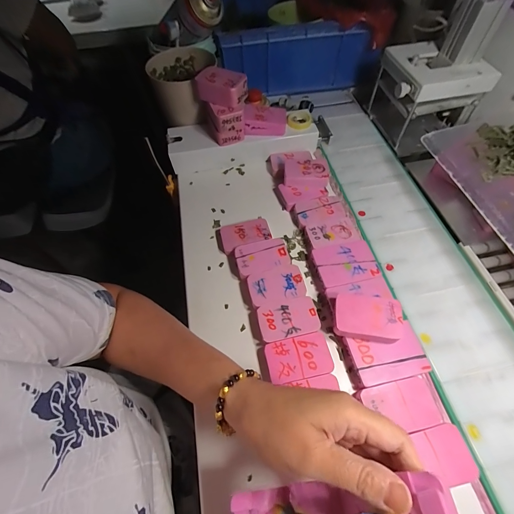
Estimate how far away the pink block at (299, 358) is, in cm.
31.9
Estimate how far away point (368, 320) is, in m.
0.31
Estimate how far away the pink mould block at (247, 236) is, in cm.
41.1
